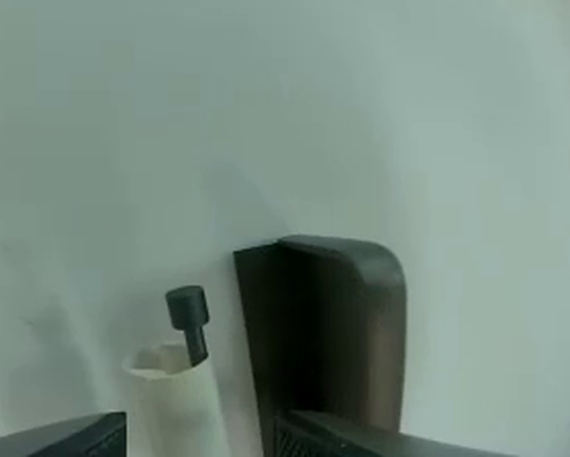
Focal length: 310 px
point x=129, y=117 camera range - 181 millimeters
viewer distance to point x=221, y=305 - 204 millimeters
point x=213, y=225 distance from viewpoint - 205 millimeters
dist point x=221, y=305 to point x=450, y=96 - 318 millimeters
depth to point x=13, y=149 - 149 millimeters
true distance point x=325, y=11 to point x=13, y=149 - 271 millimeters
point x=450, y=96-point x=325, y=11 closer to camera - Point x=325, y=11
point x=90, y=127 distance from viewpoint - 170 millimeters
